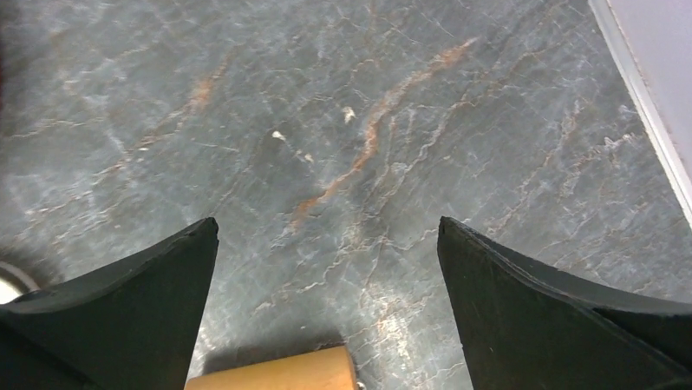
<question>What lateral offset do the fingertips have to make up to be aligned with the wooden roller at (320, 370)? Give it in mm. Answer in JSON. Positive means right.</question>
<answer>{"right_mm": -4}</answer>
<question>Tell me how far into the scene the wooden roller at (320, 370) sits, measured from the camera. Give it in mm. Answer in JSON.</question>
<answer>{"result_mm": 206}</answer>
